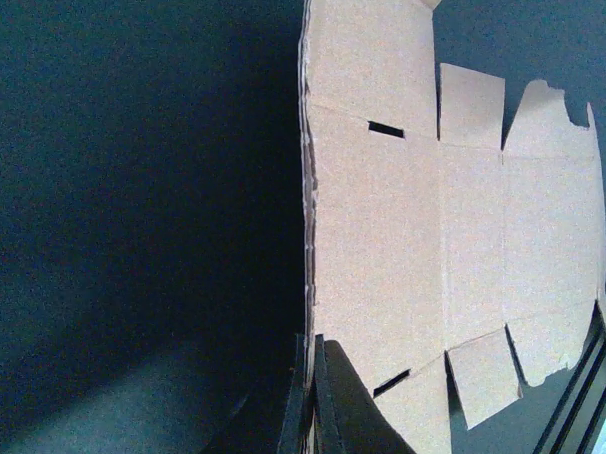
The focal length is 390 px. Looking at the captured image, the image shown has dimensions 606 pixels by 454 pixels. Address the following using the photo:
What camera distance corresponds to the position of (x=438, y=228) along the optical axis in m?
0.19

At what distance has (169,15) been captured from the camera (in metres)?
0.13

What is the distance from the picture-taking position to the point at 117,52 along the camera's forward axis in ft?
0.39

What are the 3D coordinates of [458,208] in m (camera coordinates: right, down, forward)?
(0.082, -0.010, 0.205)

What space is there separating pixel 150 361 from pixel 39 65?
0.299 ft

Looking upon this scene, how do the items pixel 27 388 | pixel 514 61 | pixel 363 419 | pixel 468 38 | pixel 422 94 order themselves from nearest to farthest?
pixel 363 419 → pixel 27 388 → pixel 422 94 → pixel 468 38 → pixel 514 61

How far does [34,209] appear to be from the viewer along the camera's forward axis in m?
0.11

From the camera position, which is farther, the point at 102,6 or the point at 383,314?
the point at 383,314

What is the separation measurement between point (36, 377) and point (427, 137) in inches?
7.04

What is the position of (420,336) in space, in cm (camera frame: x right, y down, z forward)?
(5.5, 5.1, 18.4)

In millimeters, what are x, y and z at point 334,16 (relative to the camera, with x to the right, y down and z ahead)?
(13, -84, 155)

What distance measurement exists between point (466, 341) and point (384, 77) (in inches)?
5.59

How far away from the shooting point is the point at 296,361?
3.07 inches

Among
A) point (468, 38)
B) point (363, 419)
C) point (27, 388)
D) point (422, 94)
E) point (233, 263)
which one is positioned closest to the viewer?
point (363, 419)

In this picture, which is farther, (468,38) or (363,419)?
(468,38)

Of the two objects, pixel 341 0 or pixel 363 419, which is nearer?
pixel 363 419

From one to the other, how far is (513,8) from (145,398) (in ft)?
0.98

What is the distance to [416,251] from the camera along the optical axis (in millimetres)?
183

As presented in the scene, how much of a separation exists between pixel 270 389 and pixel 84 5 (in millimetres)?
121

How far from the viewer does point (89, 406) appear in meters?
0.11

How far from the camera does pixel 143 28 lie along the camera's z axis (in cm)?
12.4

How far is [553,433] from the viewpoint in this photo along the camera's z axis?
26.1cm

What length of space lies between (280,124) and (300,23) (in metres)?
0.04
